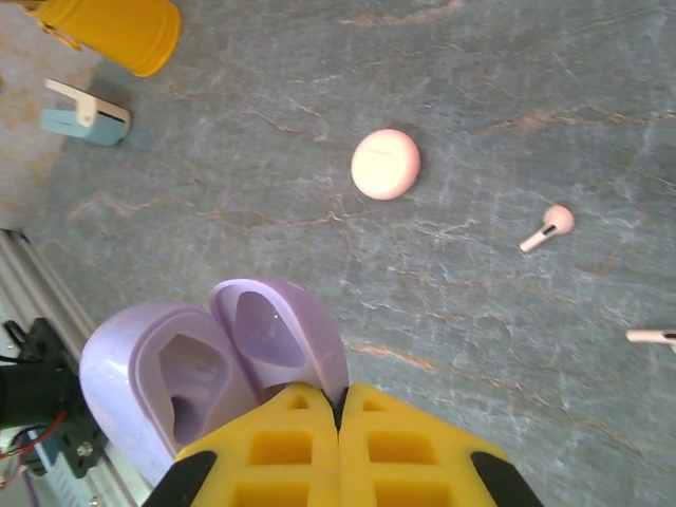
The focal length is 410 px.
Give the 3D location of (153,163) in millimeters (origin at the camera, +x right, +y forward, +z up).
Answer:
(-204, 445, 94)

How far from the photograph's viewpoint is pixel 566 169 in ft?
0.797

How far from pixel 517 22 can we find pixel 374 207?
155 mm

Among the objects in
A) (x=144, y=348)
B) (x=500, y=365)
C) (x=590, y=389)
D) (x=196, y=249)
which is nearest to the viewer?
(x=144, y=348)

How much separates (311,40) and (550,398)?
13.00 inches

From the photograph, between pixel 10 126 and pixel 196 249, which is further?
pixel 10 126

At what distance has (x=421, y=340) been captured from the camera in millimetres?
270

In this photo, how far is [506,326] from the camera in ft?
0.807

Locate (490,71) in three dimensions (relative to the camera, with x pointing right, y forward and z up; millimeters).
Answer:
(100, 275, 120)

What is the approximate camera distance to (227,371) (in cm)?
8.5

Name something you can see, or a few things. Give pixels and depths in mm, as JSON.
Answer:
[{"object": "open lilac case", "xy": [212, 360], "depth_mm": 84}]

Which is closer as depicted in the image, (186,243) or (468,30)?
(468,30)

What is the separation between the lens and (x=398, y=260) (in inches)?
11.30

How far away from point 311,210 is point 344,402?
0.260 metres

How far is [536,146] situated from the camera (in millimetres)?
253

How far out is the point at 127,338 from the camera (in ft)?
0.234

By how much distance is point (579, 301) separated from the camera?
229mm

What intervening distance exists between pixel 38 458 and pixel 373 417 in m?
0.560
